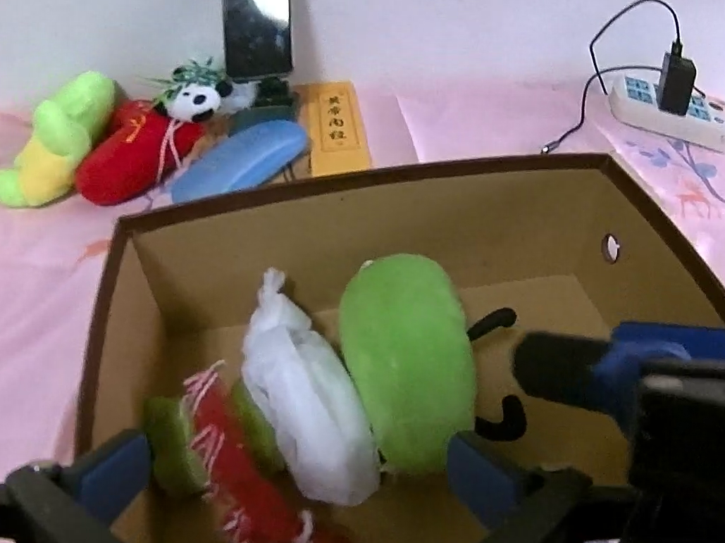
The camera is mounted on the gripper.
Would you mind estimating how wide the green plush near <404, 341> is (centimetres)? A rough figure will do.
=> 7
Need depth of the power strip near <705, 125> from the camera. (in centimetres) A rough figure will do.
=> 48
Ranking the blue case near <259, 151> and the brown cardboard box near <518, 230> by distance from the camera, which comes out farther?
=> blue case
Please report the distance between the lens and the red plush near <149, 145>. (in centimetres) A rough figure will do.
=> 51
